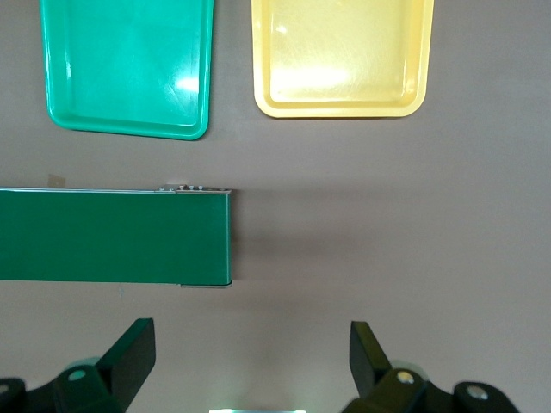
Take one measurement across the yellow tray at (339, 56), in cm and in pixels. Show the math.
True size: about 26.7 cm
Edges: (253, 58), (428, 58)
Apparent size = 428 - 253 = 175 px
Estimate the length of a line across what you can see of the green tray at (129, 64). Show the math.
True size: about 25.4 cm
Edges: (45, 70), (210, 70)
Apparent size = 210 - 45 = 165 px
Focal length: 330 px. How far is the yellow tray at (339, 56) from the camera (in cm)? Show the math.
Depth = focal length * true size / apparent size = 330 * 26.7 / 175 = 50.3 cm
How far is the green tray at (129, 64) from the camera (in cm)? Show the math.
Depth = focal length * true size / apparent size = 330 * 25.4 / 165 = 50.8 cm
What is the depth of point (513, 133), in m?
0.549
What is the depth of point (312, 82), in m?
0.532
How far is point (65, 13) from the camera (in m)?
0.509
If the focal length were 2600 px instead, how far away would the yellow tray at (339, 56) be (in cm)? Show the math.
Depth = focal length * true size / apparent size = 2600 * 26.7 / 175 = 396.7 cm
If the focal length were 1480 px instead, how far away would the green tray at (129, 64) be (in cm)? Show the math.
Depth = focal length * true size / apparent size = 1480 * 25.4 / 165 = 227.8 cm
